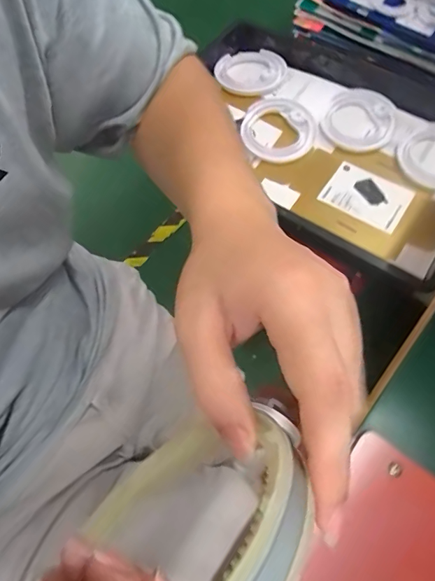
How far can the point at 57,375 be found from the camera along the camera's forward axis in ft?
1.33

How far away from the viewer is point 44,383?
0.39m

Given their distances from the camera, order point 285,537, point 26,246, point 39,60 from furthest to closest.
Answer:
point 26,246 > point 39,60 > point 285,537

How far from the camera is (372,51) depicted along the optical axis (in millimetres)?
1289

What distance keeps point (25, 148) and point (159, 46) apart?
0.14 m

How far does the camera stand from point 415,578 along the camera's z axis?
0.756ft

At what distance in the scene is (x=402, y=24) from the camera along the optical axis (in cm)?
125.5

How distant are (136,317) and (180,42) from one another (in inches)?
11.17

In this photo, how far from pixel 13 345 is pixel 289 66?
754 mm

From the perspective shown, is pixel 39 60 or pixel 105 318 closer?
pixel 39 60

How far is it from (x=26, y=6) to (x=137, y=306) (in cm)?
33.0

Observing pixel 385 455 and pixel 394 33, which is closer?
pixel 385 455

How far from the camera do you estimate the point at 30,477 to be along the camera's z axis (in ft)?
1.32

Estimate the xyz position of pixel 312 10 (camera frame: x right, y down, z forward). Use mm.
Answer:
(286, -837, 1293)

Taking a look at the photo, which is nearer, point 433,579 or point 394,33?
point 433,579

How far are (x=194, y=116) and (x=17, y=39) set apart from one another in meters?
0.12

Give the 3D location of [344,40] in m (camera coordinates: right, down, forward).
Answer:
(0.386, -0.758, 1.312)

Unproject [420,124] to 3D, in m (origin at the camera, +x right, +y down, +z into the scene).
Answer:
(0.360, -0.293, 0.765)

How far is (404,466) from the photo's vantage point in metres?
0.25

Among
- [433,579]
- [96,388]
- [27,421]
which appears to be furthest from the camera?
[96,388]

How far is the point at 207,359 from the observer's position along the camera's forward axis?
19.3 centimetres

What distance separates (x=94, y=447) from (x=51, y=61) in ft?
1.06

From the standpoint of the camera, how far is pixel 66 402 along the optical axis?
41.3cm
